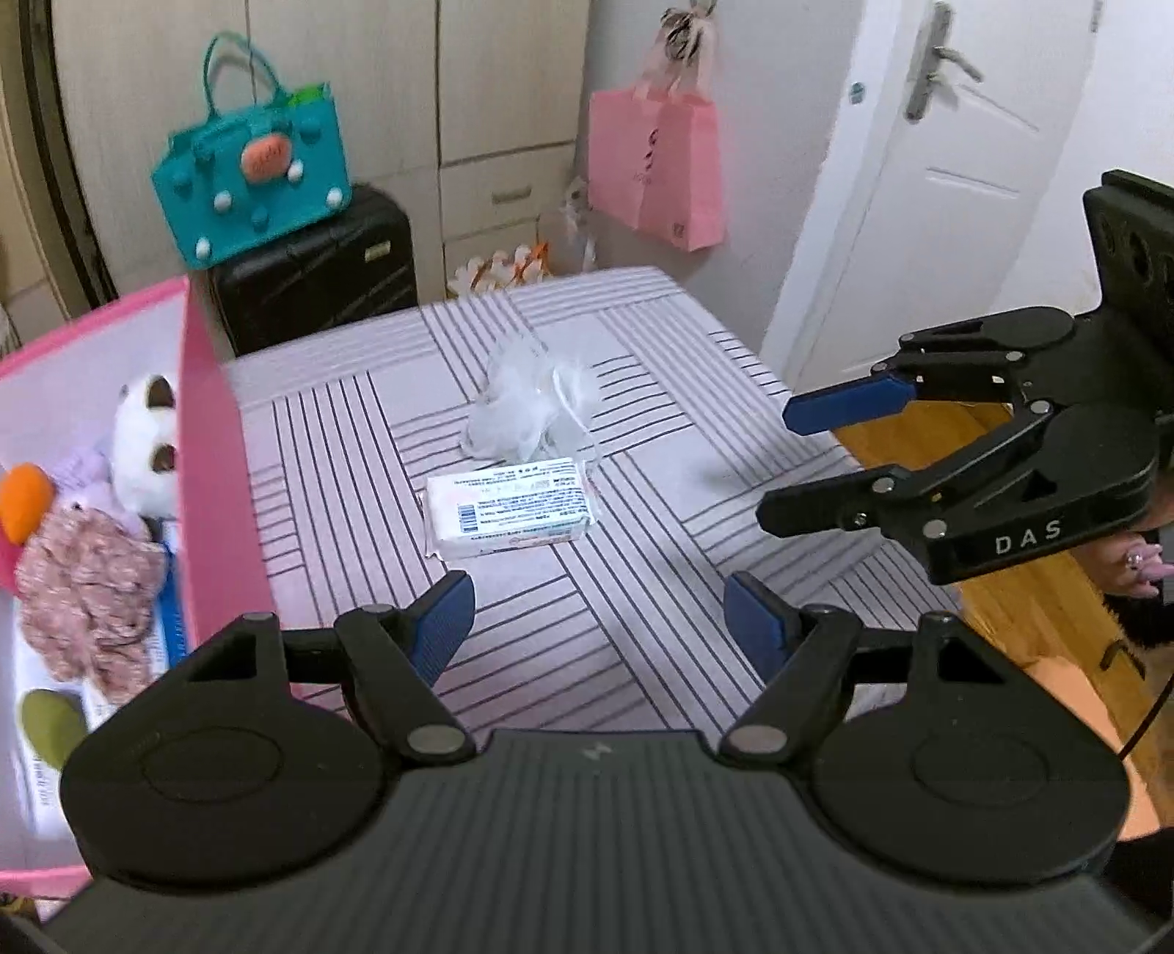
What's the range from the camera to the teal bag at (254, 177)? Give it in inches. about 23.6 inches
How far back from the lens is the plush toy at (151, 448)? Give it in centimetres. about 21.9 centimetres
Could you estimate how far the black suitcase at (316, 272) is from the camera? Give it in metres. about 0.763 metres
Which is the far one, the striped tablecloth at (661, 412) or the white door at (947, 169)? the white door
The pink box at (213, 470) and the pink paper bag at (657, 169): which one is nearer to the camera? the pink box
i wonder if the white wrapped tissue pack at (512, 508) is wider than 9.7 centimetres no
